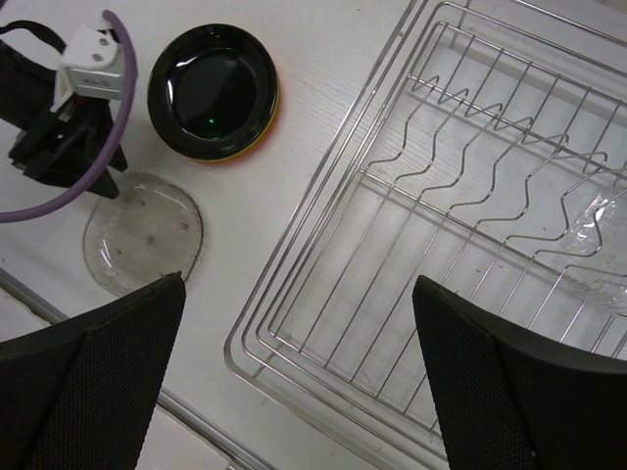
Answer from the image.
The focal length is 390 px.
**Question:** For the part of the rack at pixel (482, 141) to be kept by the crop, which half of the frame should be trimmed off, left or right?
A. left B. right
**Answer:** A.

**Question:** If the camera panned left, would the rack at pixel (482, 141)'s distance from the centre of the view grow?
A. yes B. no
**Answer:** A.

**Question:** If you counted objects on each side of the photo's vertical midline, which side's count, right or left, would leave out the black plate at pixel (214, 80)?
A. left B. right
**Answer:** B.

